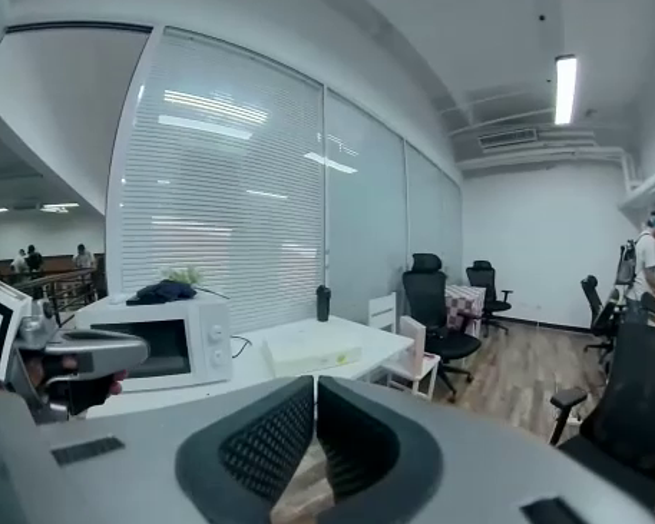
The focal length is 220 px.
[INFO] more distant of pixel x=434, y=295 / pixel x=445, y=102: pixel x=445, y=102
[INFO] farther of pixel x=257, y=315 and pixel x=500, y=279: pixel x=500, y=279
[INFO] camera range to pixel x=300, y=271 (m): 1.26
[INFO] pixel x=324, y=93 range from camera (m): 1.33
[INFO] pixel x=212, y=255 observed depth (m): 0.93
[INFO] dist pixel x=212, y=255 to pixel x=434, y=295 (m): 1.89
[INFO] Euclidean pixel x=445, y=102–pixel x=300, y=271 (m): 3.23
